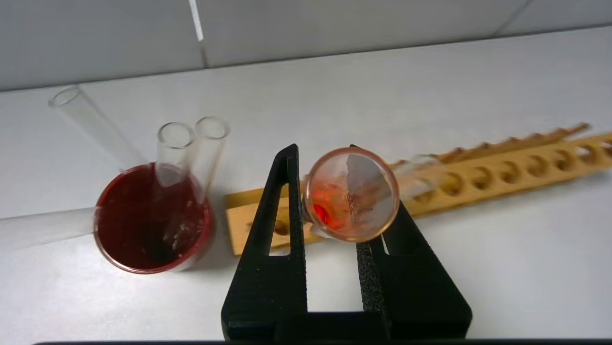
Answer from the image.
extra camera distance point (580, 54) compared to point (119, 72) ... 13 cm.
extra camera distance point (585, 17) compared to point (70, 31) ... 18 cm.
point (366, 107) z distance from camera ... 39 cm.
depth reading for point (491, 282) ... 35 cm.
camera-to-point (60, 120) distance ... 34 cm.
